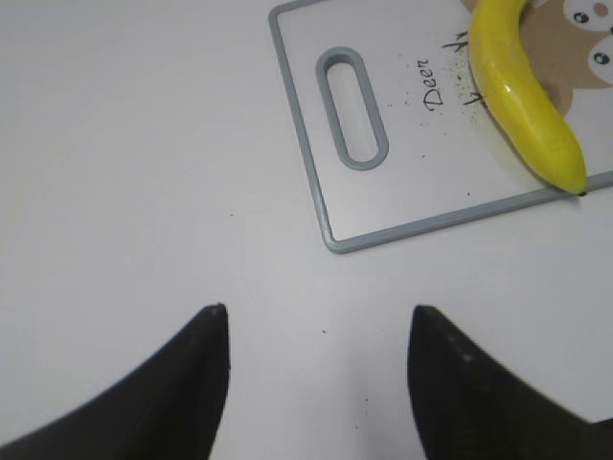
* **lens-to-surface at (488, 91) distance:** 0.345 m.
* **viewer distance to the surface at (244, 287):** 0.357 m.
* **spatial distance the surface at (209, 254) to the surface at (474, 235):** 0.200 m.
